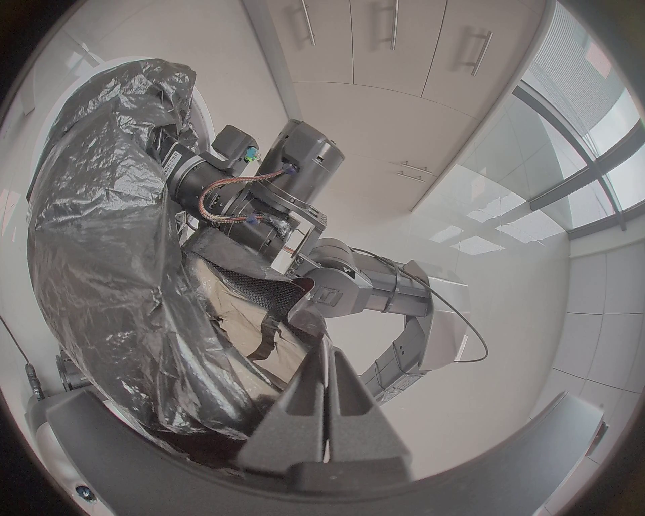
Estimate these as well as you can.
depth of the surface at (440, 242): 1055 millimeters
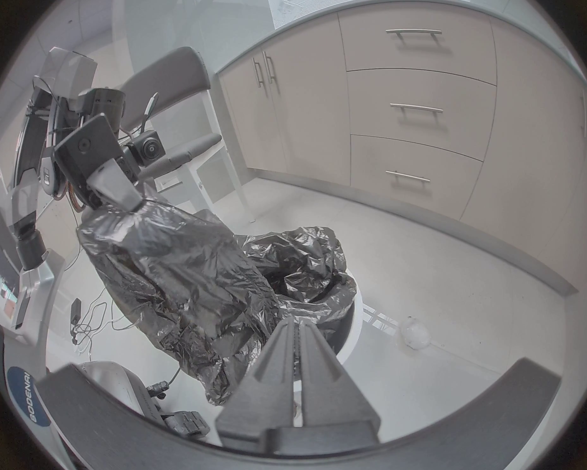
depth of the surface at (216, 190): 1031 millimeters
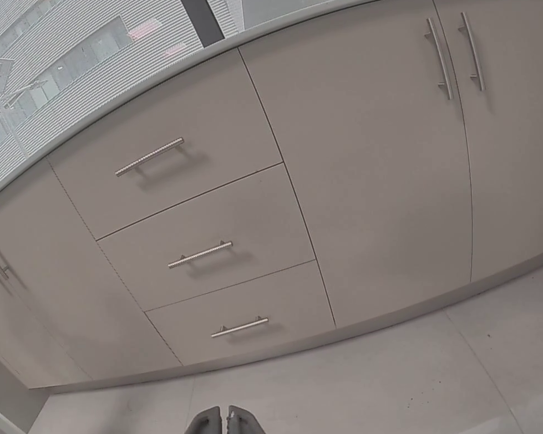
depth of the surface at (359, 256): 628 millimeters
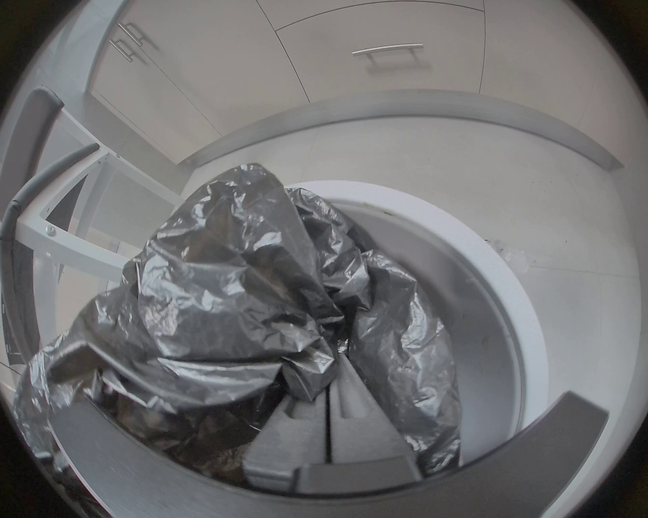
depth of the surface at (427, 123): 378 millimeters
